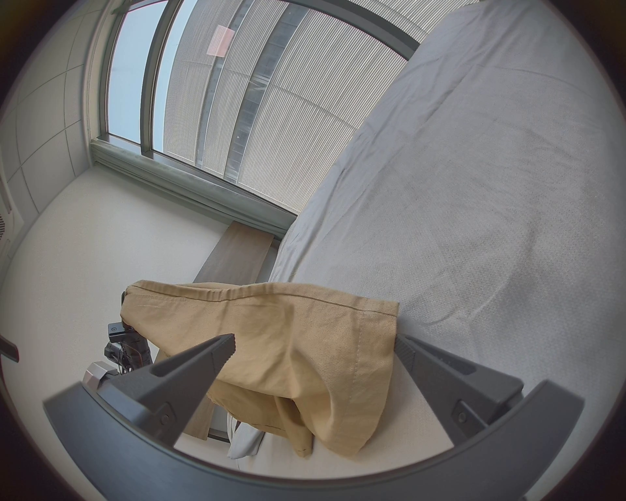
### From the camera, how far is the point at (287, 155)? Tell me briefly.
The point at (287, 155) sits 43 inches from the camera.

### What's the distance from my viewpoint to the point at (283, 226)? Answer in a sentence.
Seen from the camera, the point at (283, 226) lies at a depth of 54 inches.

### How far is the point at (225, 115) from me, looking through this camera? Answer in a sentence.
The point at (225, 115) lies at roughly 35 inches from the camera.

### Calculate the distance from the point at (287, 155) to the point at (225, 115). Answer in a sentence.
The Euclidean distance from the point at (287, 155) to the point at (225, 115) measures 21 inches.

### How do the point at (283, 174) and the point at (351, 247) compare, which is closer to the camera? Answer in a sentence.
Comparing how far the point at (283, 174) and the point at (351, 247) are from the camera, the nearer is the point at (351, 247).

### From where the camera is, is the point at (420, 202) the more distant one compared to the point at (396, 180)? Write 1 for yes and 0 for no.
0

